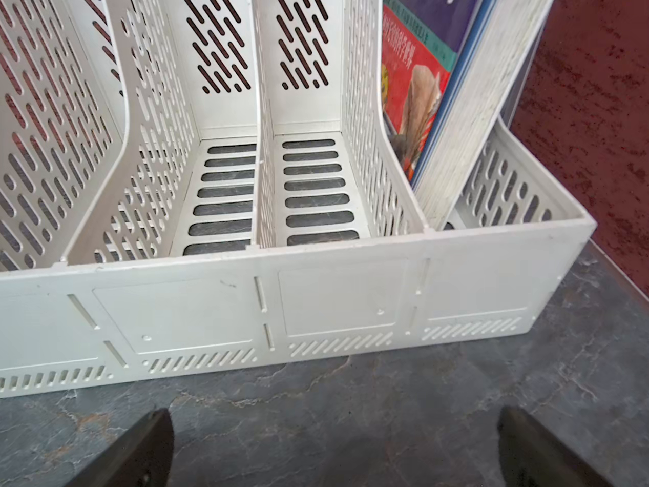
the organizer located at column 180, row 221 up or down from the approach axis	down
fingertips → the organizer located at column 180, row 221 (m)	0.24
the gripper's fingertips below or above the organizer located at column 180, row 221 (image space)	below
